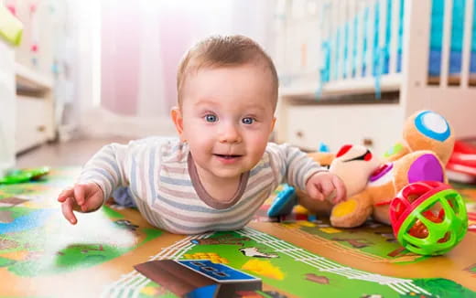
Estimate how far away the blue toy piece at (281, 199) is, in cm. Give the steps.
Opposite edges: (292, 186), (271, 218)
Physical size ≈ 7.9 cm
Size in the image = √((292 - 271)² + (218 - 186)²) = 38 px
Focal length ≈ 500 px
Depth = focal length × physical size / size in the image = 500 × 7.9 / 38 = 103.9 cm
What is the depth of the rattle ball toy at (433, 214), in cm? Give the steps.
Opposite edges: (389, 217), (468, 217)
Physical size ≈ 12.0 cm
Size in the image = 468 - 389 = 79 px
Depth = focal length × physical size / size in the image = 500 × 12.0 / 79 = 75.9 cm
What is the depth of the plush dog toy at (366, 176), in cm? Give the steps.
Opposite edges: (313, 212), (443, 117)
Physical size ≈ 31.2 cm
Size in the image = √((443 - 313)² + (212 - 117)²) = 161 px
Depth = focal length × physical size / size in the image = 500 × 31.2 / 161 = 96.9 cm
